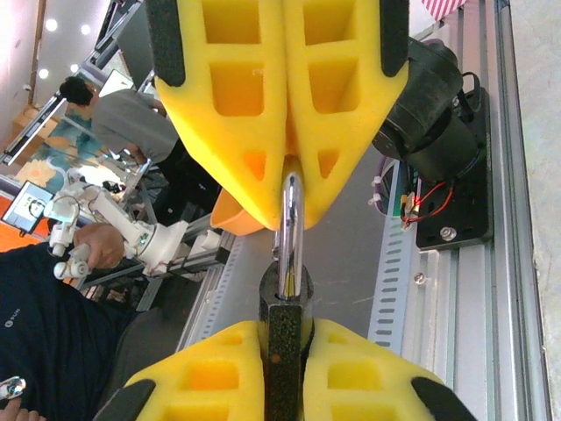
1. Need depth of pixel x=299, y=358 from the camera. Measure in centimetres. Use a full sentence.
The distance between the lens and pixel x=299, y=358 is 7.0 cm.
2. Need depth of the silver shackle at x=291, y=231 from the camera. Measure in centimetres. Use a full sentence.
The distance between the lens and the silver shackle at x=291, y=231 is 7.2 cm.
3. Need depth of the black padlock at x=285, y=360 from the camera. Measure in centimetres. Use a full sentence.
The distance between the lens and the black padlock at x=285, y=360 is 7.0 cm.
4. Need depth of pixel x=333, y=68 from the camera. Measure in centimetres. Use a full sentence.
The distance between the lens and pixel x=333, y=68 is 6.9 cm.
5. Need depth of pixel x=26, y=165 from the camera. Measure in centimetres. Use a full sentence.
The distance between the lens and pixel x=26, y=165 is 351.4 cm.
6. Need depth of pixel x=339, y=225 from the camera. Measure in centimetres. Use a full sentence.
The distance between the lens and pixel x=339, y=225 is 47.0 cm.
